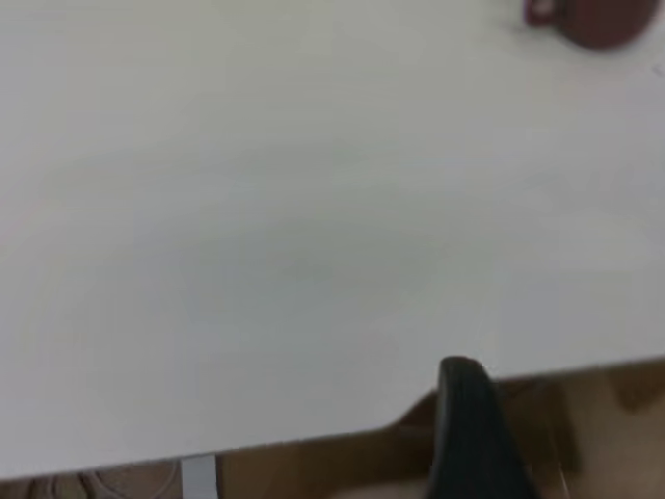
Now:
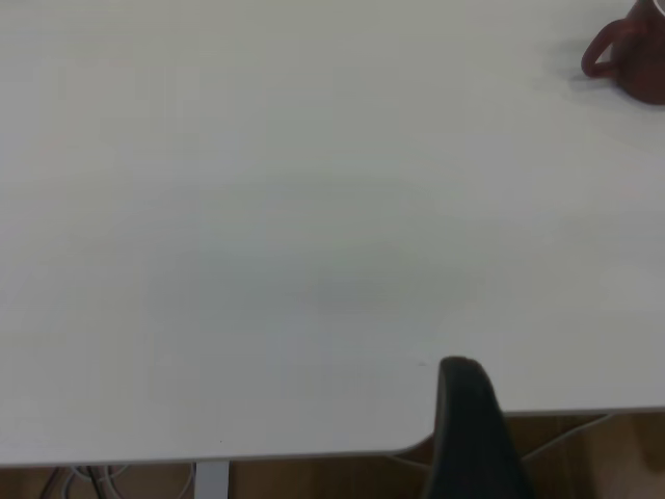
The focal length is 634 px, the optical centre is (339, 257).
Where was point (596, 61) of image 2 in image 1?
[539, 12]
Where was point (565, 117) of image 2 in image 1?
[513, 72]
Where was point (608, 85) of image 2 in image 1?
[552, 34]
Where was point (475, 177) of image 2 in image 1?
[427, 141]
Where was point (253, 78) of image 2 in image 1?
[188, 57]
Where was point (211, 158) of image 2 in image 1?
[153, 145]
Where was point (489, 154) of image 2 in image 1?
[440, 116]
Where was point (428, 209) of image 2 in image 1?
[382, 179]
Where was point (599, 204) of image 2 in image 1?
[552, 157]
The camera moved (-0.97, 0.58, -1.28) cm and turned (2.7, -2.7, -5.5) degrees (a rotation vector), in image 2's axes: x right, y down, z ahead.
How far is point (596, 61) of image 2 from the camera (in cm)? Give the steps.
In image 1: (539, 12)
Lens distortion: small
With the camera's turn undone = (539, 12) rotated by (-2.7, 2.7, 5.5) degrees = (590, 63)
Parallax in x = 590 - 596 = -6 px, too small to triangulate
Estimated depth ≈ 59.5 cm
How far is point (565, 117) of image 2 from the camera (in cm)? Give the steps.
In image 1: (513, 72)
Lens distortion: small
With the camera's turn undone = (513, 72) rotated by (-2.7, 2.7, 5.5) degrees = (559, 120)
Parallax in x = 559 - 565 = -6 px, too small to triangulate
Estimated depth ≈ 58.3 cm
